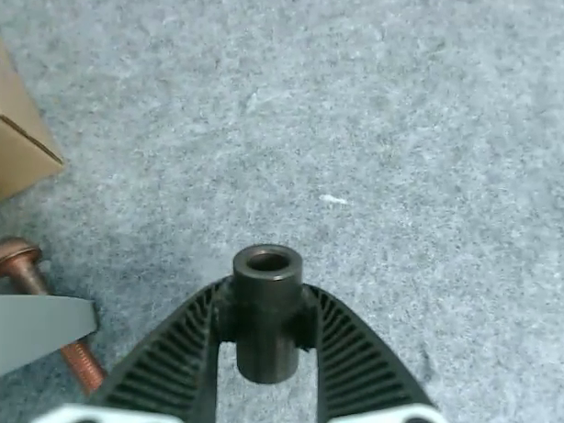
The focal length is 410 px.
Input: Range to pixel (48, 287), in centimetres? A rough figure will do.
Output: Around 18 centimetres.
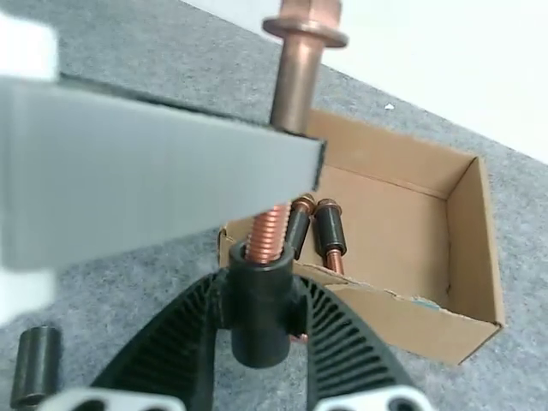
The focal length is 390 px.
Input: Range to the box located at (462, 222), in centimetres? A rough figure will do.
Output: Around 29 centimetres.
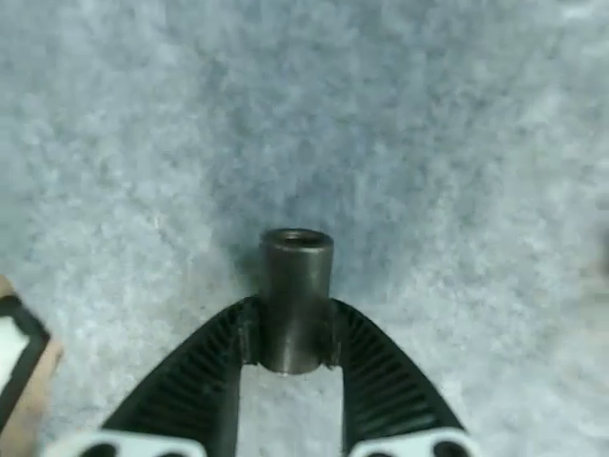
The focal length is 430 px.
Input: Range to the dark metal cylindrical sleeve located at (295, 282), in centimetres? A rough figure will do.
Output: Around 11 centimetres.
